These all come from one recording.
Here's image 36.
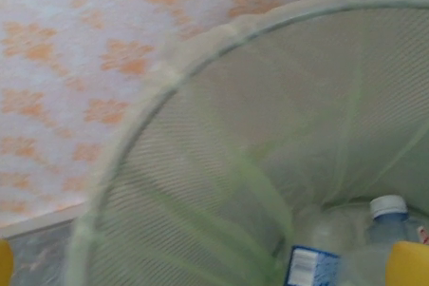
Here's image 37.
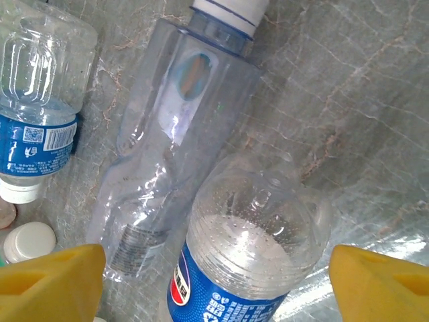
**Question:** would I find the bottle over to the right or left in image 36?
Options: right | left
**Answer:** right

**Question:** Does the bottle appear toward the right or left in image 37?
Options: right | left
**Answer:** left

